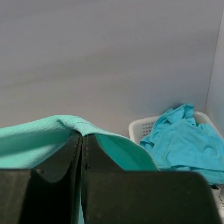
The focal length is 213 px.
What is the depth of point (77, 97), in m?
0.682
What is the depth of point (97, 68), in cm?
61.8
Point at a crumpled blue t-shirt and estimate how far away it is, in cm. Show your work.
Pixel: (185, 141)
Edges: (158, 118), (221, 183)
Span in pixels = sqrt((221 - 158)**2 + (183 - 118)**2) = 91 px
Real span ~ 26.3 cm
Distance = focal length * real span / span in pixels = 213 * 26.3 / 91 = 61.6 cm
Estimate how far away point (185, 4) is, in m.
0.511
